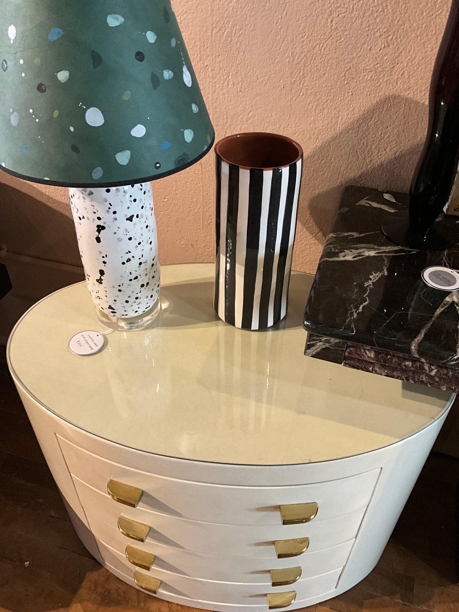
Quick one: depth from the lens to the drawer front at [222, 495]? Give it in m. It's 0.910 m away.
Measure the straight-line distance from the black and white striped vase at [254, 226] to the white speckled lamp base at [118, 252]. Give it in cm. Estimated: 18.9 cm.
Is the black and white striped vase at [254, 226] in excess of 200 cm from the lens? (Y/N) N
